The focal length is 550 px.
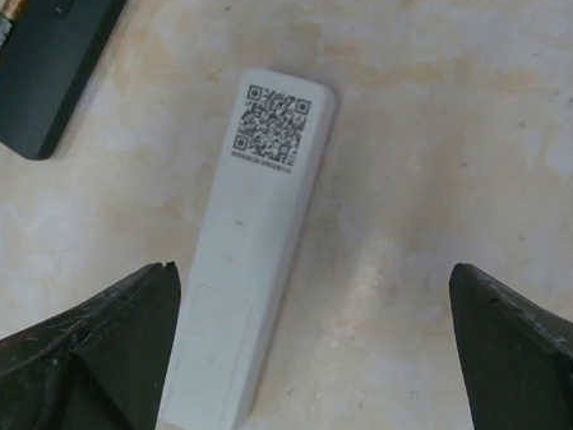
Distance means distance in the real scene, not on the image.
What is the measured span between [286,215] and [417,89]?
7.1cm

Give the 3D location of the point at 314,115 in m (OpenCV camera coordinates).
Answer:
(0.011, -0.037, 0.206)

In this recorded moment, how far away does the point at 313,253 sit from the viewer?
0.230 m

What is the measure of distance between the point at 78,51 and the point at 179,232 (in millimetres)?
89

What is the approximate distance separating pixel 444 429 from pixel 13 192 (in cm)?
22.3

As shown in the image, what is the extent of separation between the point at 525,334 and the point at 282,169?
13.0 centimetres

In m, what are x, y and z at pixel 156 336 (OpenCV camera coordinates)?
(-0.031, 0.029, 0.134)

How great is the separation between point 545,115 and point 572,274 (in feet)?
0.200

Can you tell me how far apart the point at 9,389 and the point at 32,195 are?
0.701 ft

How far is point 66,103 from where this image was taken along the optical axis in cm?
24.9

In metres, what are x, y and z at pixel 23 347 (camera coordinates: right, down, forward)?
(-0.042, 0.021, 0.092)

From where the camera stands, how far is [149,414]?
0.131 m

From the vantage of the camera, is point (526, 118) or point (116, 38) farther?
point (116, 38)

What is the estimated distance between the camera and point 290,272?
0.768 feet

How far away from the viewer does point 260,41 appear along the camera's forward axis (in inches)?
9.03

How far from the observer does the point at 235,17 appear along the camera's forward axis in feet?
0.760

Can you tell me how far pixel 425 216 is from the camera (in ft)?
0.707

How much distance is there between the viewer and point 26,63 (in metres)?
0.248

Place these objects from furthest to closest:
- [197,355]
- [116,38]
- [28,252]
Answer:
[28,252], [116,38], [197,355]

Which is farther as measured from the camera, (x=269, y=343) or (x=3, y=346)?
(x=269, y=343)

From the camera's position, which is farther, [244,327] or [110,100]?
[110,100]

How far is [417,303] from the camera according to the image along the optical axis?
0.719 feet

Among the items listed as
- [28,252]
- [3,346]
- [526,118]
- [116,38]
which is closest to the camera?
[3,346]
